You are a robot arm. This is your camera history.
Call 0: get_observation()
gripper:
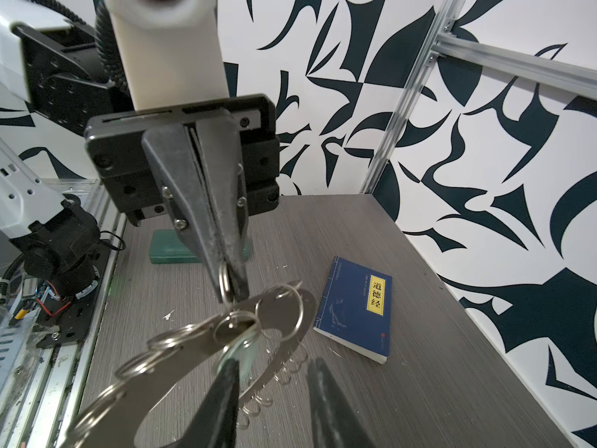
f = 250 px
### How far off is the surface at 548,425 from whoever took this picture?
44.7 centimeters.

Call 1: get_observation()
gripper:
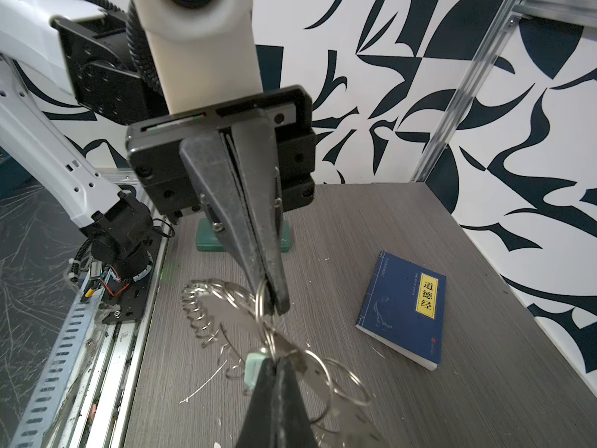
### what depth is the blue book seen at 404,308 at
47.3 centimeters.

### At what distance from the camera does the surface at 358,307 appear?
47.6 centimeters.

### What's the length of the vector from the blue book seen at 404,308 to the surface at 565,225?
33.4 centimeters.

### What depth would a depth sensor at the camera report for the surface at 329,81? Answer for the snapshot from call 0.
65.1 centimeters.

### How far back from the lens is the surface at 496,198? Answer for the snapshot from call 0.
56.0 centimeters.

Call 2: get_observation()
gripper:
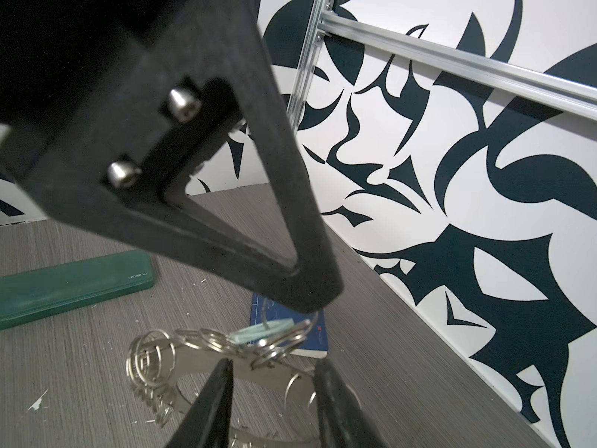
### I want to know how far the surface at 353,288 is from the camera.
55.9 centimeters.

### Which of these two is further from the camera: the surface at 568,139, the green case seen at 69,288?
The surface at 568,139.

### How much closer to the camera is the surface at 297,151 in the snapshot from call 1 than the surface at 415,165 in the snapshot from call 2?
39.7 centimeters.

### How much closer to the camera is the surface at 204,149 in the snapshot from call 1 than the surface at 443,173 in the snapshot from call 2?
40.4 centimeters.

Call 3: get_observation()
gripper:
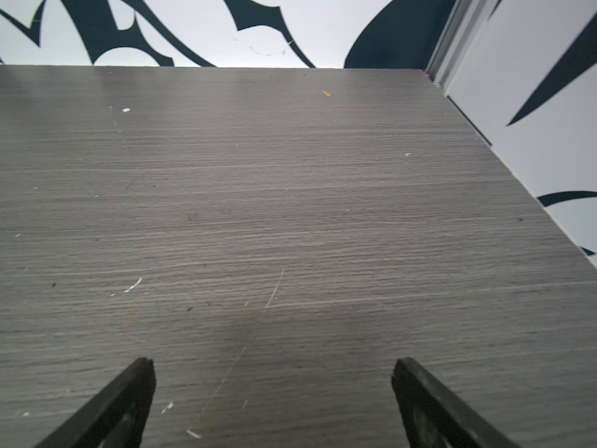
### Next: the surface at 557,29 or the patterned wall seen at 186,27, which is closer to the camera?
The surface at 557,29.

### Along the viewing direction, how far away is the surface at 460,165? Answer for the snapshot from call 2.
49.2 centimeters.

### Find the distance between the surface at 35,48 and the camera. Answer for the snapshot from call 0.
18.1 centimeters.

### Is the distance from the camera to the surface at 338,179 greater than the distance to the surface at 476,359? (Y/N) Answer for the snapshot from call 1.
Y.

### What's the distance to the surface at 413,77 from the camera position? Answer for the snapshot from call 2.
51.7 centimeters.

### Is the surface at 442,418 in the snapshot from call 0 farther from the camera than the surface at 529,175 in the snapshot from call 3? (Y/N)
Y.

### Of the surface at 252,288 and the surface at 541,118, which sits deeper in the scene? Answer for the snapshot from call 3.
The surface at 541,118.

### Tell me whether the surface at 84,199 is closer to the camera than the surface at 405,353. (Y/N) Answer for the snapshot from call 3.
N.

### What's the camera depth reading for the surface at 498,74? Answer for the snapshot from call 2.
41.0 centimeters.

